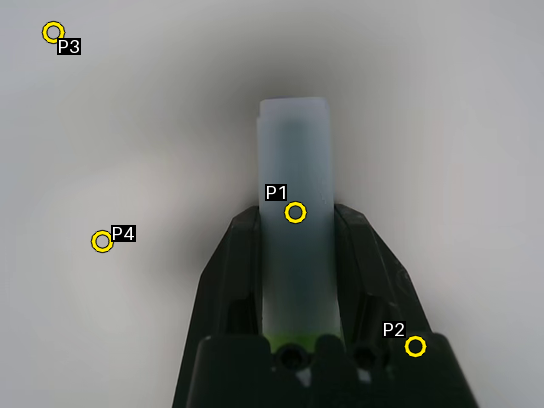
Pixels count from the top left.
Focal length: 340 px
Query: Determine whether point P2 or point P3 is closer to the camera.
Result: point P2
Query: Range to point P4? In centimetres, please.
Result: 12.3 cm
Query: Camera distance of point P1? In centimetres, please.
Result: 10.7 cm
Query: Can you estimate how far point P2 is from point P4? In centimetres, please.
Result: 10.8 cm
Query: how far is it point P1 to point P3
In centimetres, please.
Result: 11.4 cm
